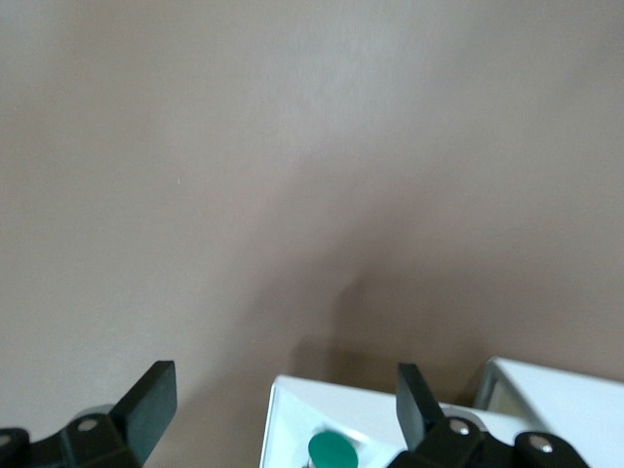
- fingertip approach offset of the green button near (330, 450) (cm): 11
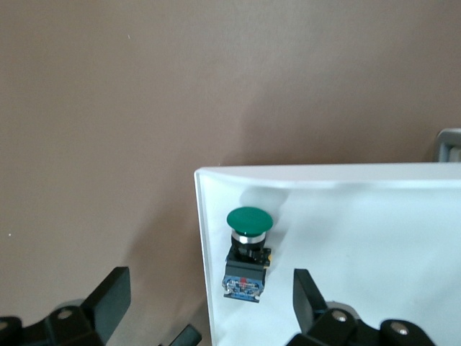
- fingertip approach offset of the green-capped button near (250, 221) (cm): 8
